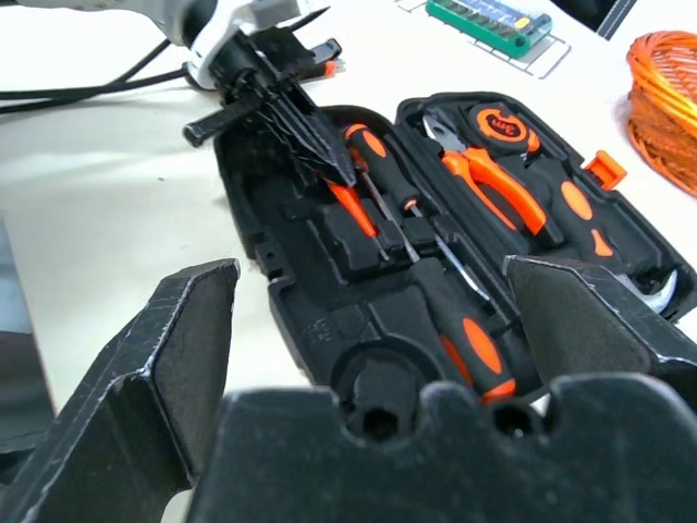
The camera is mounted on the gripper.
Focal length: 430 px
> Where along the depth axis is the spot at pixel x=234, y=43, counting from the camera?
10.6 in
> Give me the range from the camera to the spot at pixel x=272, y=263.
9.2 in
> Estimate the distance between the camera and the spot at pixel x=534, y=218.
11.9 in
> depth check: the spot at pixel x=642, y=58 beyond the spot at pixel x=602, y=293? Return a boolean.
true
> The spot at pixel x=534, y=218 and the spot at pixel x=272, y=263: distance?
7.4 in
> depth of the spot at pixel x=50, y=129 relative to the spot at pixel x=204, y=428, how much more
9.0 in
